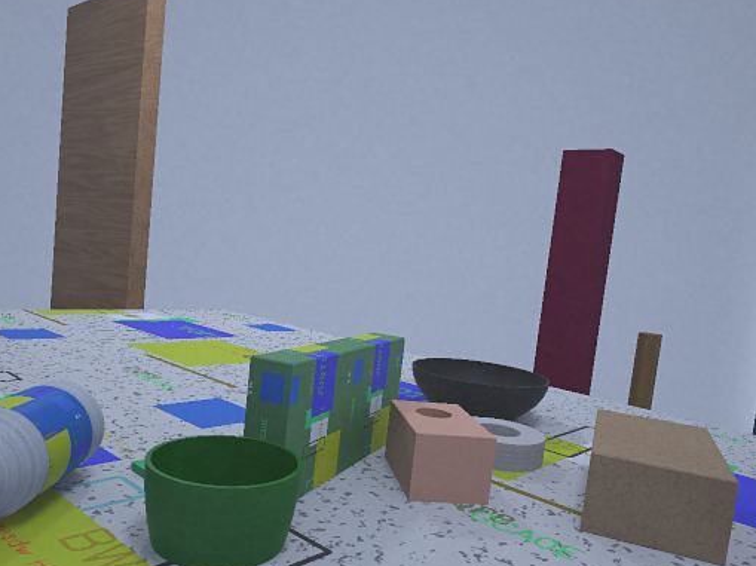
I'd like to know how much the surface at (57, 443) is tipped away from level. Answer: 73 deg
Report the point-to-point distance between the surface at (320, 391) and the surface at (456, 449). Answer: 8 cm
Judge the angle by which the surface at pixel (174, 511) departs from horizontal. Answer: 85 deg
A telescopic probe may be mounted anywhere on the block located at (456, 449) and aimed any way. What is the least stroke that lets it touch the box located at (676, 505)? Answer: 5 cm
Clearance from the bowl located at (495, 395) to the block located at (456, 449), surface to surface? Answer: 9 cm
